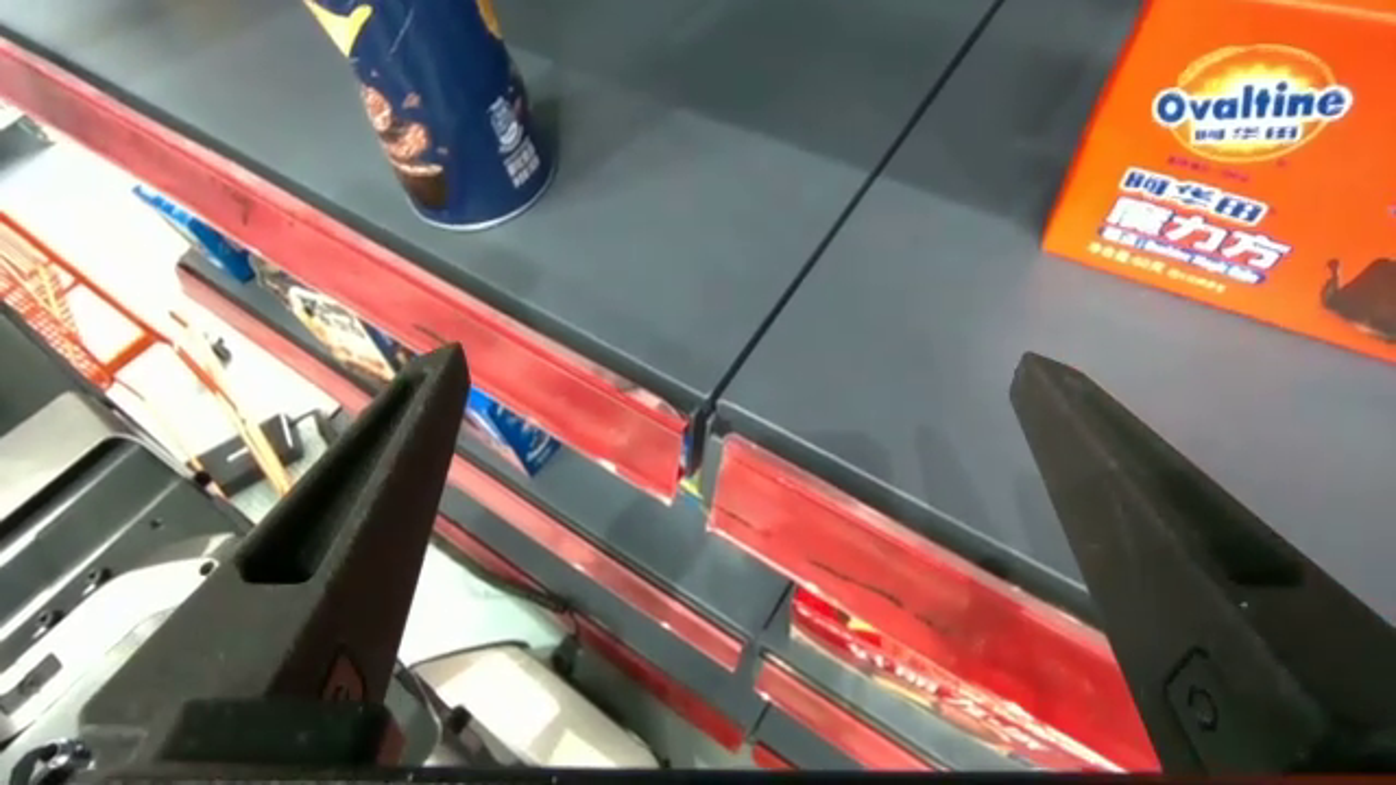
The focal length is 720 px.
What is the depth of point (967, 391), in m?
0.238
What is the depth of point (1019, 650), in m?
0.211
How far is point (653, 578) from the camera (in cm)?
66.0
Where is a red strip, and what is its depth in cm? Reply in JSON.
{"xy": [967, 620], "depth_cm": 21.6}
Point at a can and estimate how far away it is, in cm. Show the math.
Position in the image: (443, 94)
Edge pixels: (373, 127), (510, 55)
Size in the image = √((510 − 373)² + (127 − 55)²) = 155 px
Actual size ≈ 5.7 cm
Depth = focal length × actual size / size in the image = 720 × 5.7 / 155 = 26.5 cm
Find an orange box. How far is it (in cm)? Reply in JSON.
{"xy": [1229, 203], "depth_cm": 21.2}
